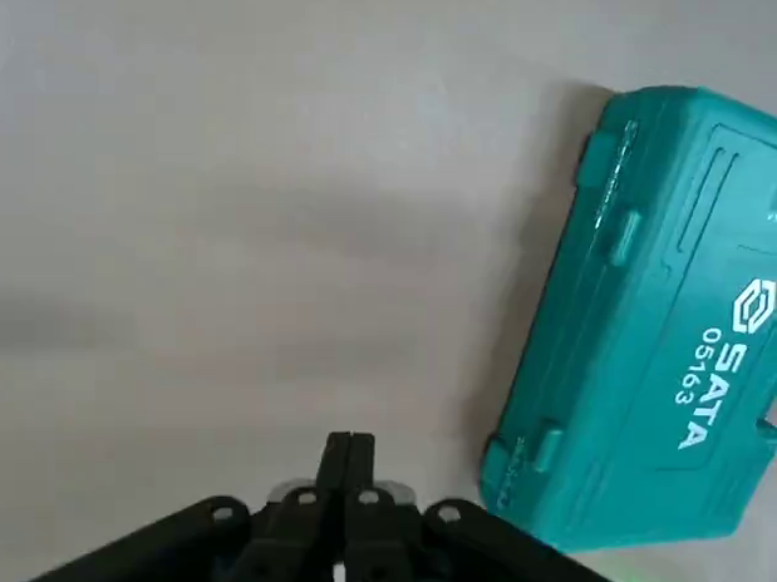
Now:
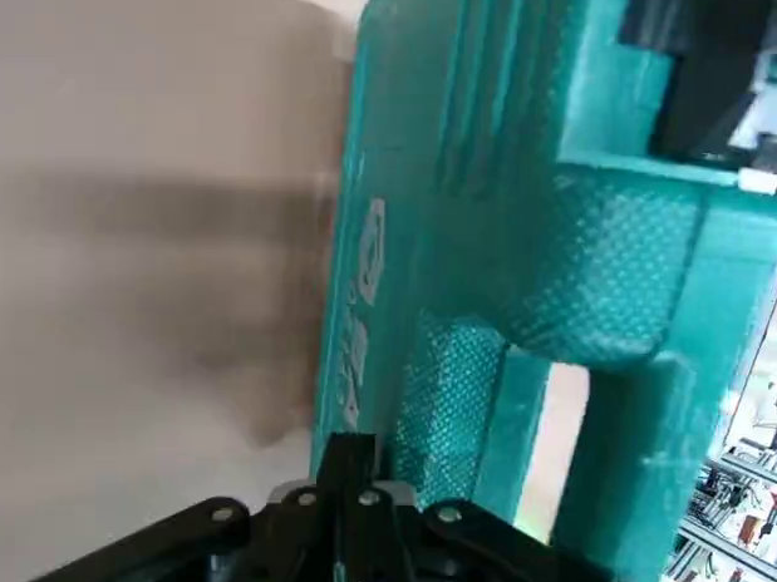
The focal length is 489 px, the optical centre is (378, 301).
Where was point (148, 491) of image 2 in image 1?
hidden
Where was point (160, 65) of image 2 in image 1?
[398, 112]
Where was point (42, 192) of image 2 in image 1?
[295, 210]
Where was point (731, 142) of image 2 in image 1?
out of view
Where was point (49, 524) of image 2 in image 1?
[248, 476]
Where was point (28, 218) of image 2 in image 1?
[281, 229]
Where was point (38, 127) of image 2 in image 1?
[302, 159]
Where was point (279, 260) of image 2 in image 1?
[465, 286]
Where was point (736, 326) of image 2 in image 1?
out of view
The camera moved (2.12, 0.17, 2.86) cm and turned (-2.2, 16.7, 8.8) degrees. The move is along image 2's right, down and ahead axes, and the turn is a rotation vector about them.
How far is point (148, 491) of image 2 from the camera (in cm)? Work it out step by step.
Match in image 1: hidden, so can't triangulate
Depth by eye: about 30.4 cm
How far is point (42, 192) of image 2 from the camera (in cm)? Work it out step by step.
Match in image 1: (295, 210)
Lens distortion: small
With the camera's turn undone = (295, 210) rotated by (2.2, -16.7, -8.8) degrees = (118, 207)
Parallax in x = 118 - 42 = 76 px
Pixels from centre = 118 - 378 = -260 px
Depth = (focal length * move right - pixels from centre * move ahead) / parallax = (489 * 2.12 - (-260) * 2.86) / 76 = (1036.68 - (-743.6)) / 76 = 1780.28 / 76 = 23.4 cm
